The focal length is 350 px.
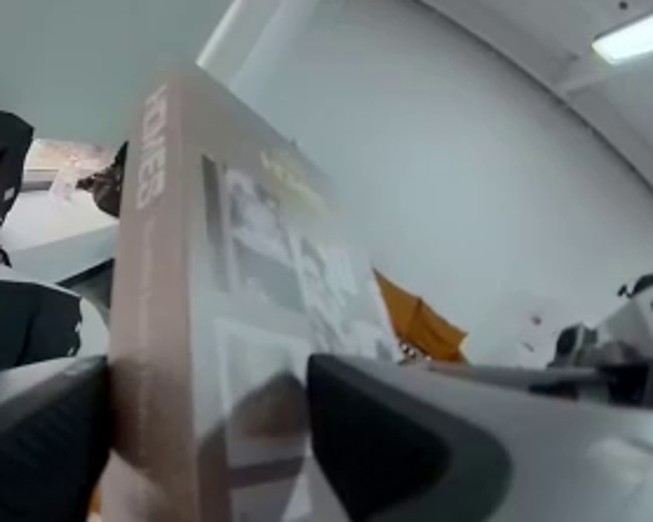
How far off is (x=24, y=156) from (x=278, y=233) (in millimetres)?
1018

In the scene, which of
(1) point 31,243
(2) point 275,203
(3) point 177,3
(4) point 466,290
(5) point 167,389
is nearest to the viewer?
(5) point 167,389

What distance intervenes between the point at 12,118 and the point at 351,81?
2.54 meters

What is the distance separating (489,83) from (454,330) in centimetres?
197.9

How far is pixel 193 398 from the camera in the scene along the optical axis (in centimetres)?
7.7

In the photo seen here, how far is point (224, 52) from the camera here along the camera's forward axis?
5.384 feet

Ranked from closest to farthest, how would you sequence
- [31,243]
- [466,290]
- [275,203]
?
[275,203]
[31,243]
[466,290]

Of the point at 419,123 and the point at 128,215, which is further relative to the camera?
the point at 419,123

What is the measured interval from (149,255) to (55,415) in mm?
49

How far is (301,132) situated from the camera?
2.72 meters

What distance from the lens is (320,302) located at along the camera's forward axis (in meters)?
0.14

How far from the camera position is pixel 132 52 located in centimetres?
104.5

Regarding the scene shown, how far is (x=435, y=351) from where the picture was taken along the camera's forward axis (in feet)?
9.74

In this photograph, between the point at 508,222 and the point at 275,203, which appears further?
the point at 508,222

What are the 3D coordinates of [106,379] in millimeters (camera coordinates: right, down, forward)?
(-56, 35, 83)

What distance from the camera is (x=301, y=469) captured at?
0.336ft

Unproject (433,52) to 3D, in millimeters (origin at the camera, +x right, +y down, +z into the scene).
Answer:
(962, -1616, 2680)

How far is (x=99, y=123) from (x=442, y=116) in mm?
2555

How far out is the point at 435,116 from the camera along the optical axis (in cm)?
279.0

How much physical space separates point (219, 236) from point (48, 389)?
0.199ft

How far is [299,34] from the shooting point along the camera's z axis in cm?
243.4

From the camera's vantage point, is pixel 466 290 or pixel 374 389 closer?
pixel 374 389

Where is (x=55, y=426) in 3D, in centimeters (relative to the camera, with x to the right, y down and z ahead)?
(-5.1, 3.7, 5.7)
